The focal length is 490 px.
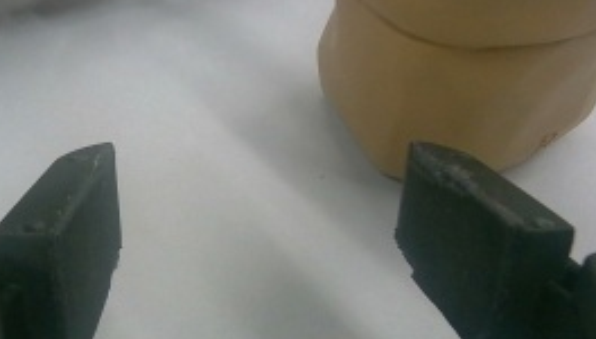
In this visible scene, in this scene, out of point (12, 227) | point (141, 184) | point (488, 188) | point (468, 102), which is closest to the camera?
point (12, 227)

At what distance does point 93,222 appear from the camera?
0.263ft

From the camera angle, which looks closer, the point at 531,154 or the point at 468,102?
the point at 468,102

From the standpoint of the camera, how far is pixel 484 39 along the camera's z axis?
0.370 feet

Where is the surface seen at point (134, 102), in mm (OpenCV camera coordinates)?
(-62, -25, 180)

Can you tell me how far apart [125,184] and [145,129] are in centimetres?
2.4

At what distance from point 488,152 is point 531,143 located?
1.5cm

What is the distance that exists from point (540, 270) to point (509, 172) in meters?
0.10

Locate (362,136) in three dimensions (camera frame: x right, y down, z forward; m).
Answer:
(0.019, -0.010, 0.155)

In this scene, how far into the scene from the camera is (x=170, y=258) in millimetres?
143

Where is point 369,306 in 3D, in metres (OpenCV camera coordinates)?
(0.019, 0.038, 0.139)

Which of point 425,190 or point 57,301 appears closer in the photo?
point 57,301

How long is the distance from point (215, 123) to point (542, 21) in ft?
0.34

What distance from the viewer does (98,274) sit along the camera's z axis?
8.2cm

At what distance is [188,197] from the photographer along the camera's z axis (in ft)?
0.51

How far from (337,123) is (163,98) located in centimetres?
6.5

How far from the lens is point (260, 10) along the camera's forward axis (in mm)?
214

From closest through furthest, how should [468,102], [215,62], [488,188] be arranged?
[488,188] → [468,102] → [215,62]

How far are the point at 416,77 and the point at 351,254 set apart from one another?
0.05 m

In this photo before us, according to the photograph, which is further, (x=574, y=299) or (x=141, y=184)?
(x=141, y=184)

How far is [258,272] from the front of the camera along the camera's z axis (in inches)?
5.60

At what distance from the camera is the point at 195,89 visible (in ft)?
0.60

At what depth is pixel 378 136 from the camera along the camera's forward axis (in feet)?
0.49
